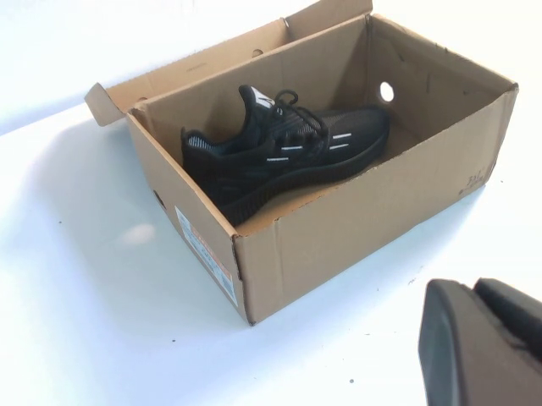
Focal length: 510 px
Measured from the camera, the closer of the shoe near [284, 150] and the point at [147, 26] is the shoe near [284, 150].
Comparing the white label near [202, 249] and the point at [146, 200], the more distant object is the point at [146, 200].
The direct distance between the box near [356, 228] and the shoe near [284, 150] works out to 12.0 centimetres.
